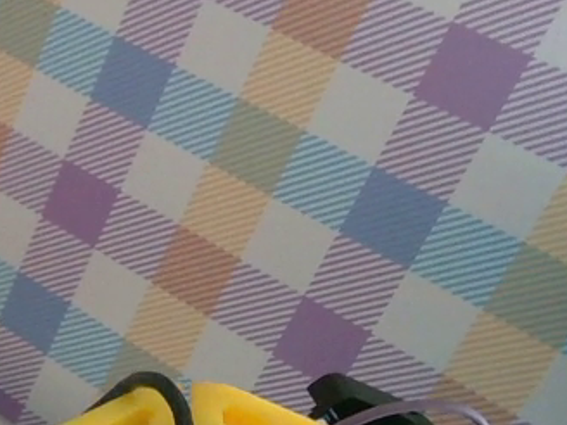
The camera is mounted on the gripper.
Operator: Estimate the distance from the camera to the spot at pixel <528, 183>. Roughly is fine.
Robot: It's about 759mm away.
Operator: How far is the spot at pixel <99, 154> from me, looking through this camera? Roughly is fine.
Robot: About 846mm.
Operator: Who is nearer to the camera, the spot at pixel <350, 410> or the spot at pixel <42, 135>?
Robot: The spot at pixel <350, 410> is in front.
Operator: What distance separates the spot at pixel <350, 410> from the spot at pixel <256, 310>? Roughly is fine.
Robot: I'd say 383mm.
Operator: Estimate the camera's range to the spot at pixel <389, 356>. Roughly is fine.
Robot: About 824mm.
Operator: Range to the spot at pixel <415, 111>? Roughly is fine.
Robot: Estimated at 764mm.
